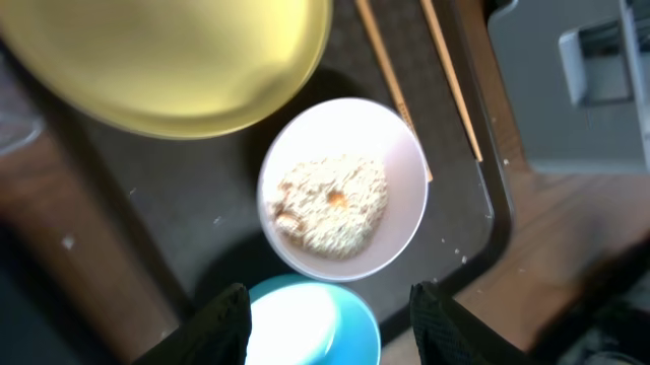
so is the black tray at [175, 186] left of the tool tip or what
yes
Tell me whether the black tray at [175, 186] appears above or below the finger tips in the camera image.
In the camera image, the black tray at [175, 186] is above the finger tips.
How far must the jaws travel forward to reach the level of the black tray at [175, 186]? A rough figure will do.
13cm more.
